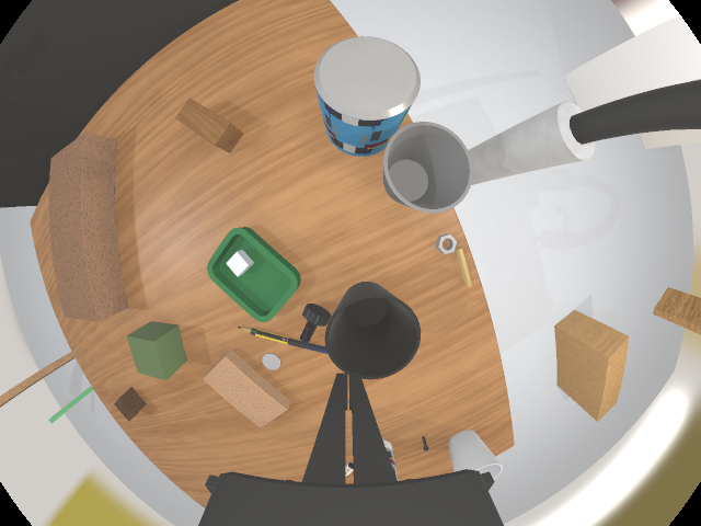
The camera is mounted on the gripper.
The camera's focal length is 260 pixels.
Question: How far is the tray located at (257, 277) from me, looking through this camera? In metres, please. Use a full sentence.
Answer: Relative to the camera, the tray located at (257, 277) sits at a depth of 0.270 metres.

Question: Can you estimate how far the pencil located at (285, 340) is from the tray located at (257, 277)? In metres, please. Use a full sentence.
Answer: A straight line from the tray located at (257, 277) to the pencil located at (285, 340) would be 0.077 metres long.

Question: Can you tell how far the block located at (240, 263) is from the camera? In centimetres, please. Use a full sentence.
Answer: The range from the camera to the block located at (240, 263) is 24.9 centimetres.

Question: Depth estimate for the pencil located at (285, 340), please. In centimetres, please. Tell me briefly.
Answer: The depth of the pencil located at (285, 340) is 27.7 centimetres.

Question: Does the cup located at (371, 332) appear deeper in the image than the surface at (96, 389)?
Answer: No

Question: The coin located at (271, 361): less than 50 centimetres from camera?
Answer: Yes

